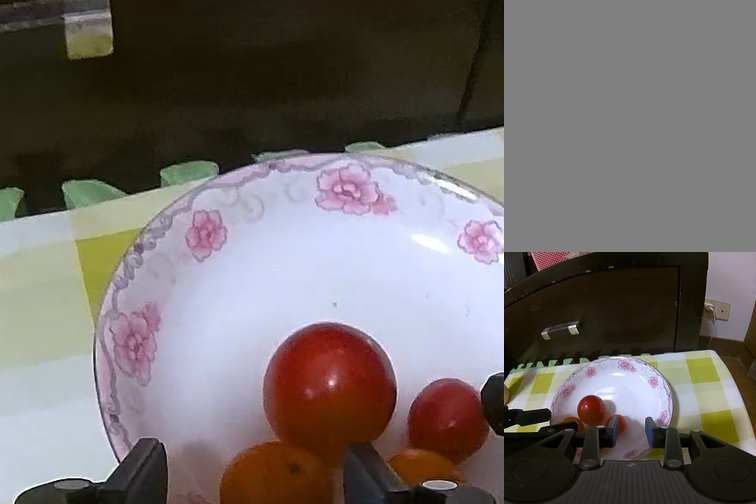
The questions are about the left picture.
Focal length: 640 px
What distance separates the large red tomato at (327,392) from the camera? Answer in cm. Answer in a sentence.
The range from the camera to the large red tomato at (327,392) is 18.6 cm.

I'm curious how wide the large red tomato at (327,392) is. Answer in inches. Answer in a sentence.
In reality, the large red tomato at (327,392) is 1.6 in wide.

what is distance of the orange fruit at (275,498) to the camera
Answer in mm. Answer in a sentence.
The camera sees the orange fruit at (275,498) at a depth of 172 mm.

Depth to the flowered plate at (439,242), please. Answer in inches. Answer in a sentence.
In this image, the depth of the flowered plate at (439,242) is roughly 10.3 in.

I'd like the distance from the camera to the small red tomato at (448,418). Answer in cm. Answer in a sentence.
The estimated depth of the small red tomato at (448,418) from the camera is 20.0 cm.

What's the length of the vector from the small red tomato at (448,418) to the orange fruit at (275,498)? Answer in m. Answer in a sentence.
The straight-line distance between the small red tomato at (448,418) and the orange fruit at (275,498) is 0.066 m.

